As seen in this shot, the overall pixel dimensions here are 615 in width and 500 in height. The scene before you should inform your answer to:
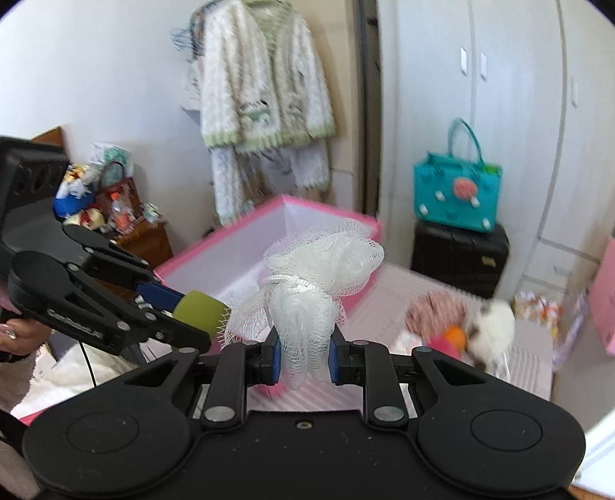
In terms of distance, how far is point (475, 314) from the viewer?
1.105ft

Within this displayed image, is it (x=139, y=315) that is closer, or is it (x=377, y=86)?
(x=139, y=315)

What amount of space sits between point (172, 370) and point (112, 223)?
4.051 ft

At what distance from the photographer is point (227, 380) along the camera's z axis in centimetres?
7.3

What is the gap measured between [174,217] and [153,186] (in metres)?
0.23

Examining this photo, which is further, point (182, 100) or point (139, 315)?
point (182, 100)

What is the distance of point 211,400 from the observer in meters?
0.06

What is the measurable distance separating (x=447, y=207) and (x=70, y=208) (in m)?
1.43

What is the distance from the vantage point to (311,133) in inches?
43.97

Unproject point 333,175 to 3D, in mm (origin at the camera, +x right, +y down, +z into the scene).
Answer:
(151, -457, 1377)

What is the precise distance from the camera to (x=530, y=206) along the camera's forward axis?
0.81 metres

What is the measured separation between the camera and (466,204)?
2.658 ft

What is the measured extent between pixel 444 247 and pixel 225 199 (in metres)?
0.83

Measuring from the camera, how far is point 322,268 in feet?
0.46

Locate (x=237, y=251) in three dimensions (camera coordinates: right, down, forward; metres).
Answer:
(-0.111, -0.027, 0.476)

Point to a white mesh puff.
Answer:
(315,284)

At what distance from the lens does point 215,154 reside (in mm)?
989

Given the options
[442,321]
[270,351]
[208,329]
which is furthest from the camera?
[442,321]
